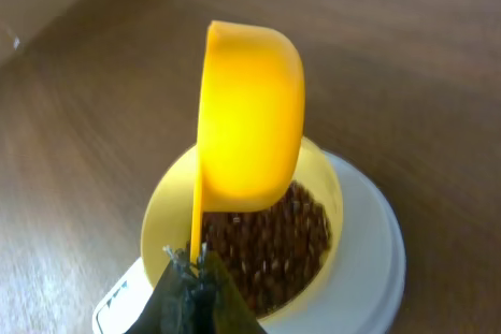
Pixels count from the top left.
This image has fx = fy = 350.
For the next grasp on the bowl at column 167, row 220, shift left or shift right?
left
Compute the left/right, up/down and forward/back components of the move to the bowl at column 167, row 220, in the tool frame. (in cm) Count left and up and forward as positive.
(2.3, -7.2, 11.5)
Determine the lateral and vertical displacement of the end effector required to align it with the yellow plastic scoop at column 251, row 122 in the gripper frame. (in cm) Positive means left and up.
(-1.6, 3.0)
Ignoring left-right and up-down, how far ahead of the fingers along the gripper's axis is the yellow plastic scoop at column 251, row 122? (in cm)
3.2
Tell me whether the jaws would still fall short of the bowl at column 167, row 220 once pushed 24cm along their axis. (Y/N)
N
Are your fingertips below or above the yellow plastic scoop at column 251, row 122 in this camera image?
below
